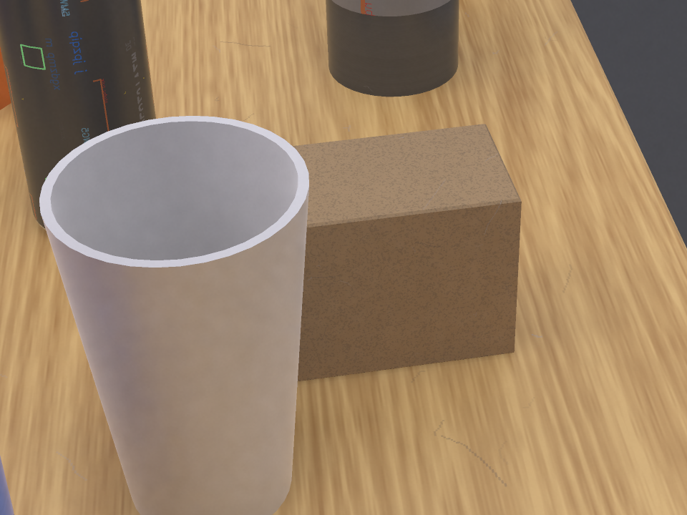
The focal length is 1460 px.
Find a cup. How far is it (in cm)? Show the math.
Position in the image: (190, 320)
Edge pixels: (73, 315), (300, 315)
Span in the image = 300 - 73 = 227 px
True span ≈ 6.3 cm
Depth = focal length × true span / span in the image = 1460 × 6.3 / 227 = 40.5 cm
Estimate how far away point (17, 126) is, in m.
0.549
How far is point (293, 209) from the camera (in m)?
0.386
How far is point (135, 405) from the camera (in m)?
0.408
